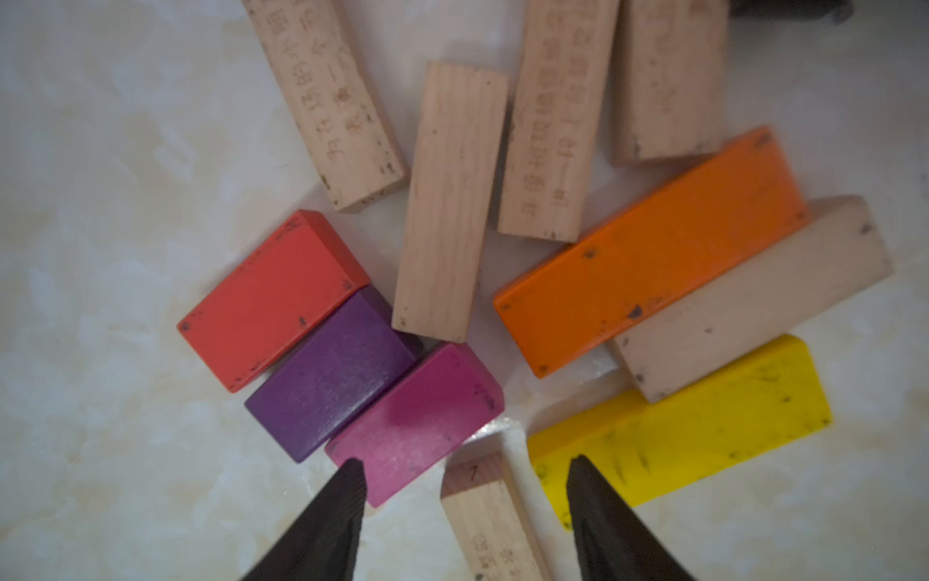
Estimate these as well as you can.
how wide is the wooden block near (730, 206), more than 5 centimetres? Yes or no? No
What's the purple block near (356, 356)'s width? I'd put it at 3.0 centimetres.
how far away is the wooden block near (730, 206) from the camera in this shot It's about 9.3 centimetres away.
